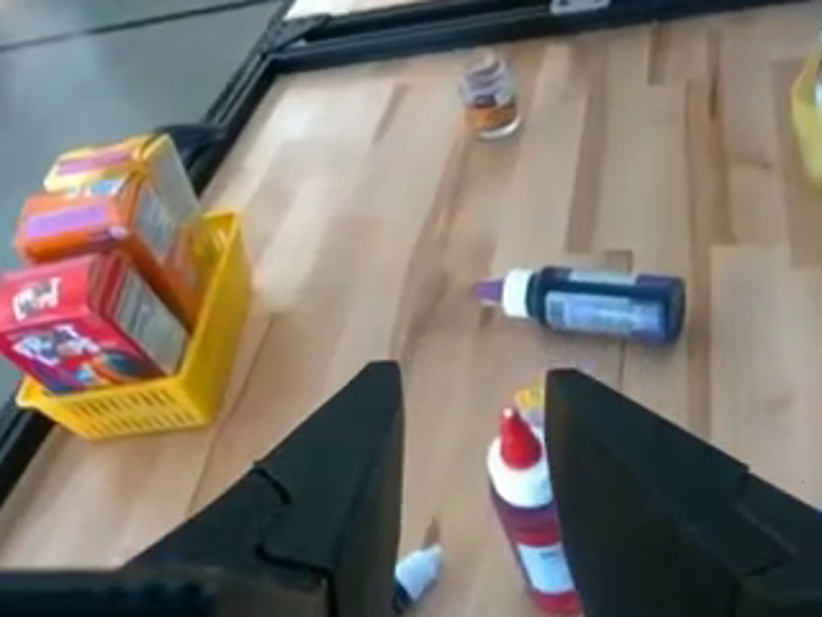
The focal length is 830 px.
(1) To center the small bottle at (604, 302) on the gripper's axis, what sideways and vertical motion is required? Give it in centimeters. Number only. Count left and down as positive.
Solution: -9.8, 11.9
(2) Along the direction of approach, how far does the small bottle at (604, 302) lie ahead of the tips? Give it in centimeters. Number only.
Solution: 31.0
